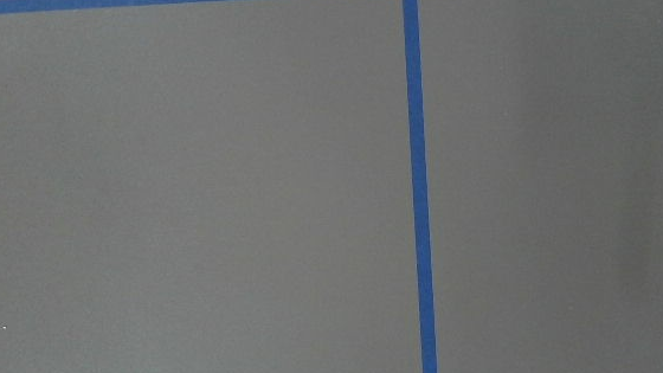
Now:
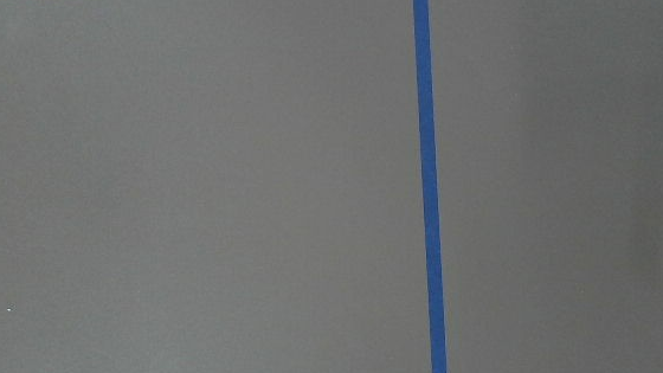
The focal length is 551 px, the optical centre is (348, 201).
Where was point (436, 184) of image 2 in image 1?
[427, 202]
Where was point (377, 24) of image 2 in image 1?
[368, 44]
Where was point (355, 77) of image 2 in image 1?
[347, 97]
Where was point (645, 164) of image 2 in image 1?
[634, 181]
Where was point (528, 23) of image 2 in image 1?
[518, 42]
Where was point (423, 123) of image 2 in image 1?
[414, 142]
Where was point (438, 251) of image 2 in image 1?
[429, 269]
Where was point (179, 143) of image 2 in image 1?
[172, 163]
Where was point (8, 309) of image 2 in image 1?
[4, 327]
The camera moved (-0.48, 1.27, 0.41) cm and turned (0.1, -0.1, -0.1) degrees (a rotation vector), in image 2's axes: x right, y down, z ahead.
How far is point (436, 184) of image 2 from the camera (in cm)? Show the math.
Match in image 1: (427, 202)
Lens distortion: small
Corrected for the turn = (427, 202) rotated by (-0.1, 0.1, 0.1) degrees = (428, 203)
Disparity in y = 203 - 184 = 19 px
Pixels from centre = 203 - 201 = 2 px
Depth = (focal length · move down - pixels from centre · move ahead) / disparity = (551 · 1.27 - 2 · 0.41) / 19 = (699.77 - 0.82) / 19 = 698.95 / 19 = 36.8 cm
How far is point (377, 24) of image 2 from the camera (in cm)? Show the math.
Match in image 1: (368, 44)
Lens distortion: small
Corrected for the turn = (368, 44) rotated by (-0.1, 0.1, 0.1) degrees = (369, 45)
Disparity in y = 45 - 24 = 21 px
Pixels from centre = 45 - 201 = -156 px
Depth = (focal length · move down - pixels from centre · move ahead) / disparity = (551 · 1.27 - (-156) · 0.41) / 21 = (699.77 - (-63.96)) / 21 = 763.73 / 21 = 36.4 cm
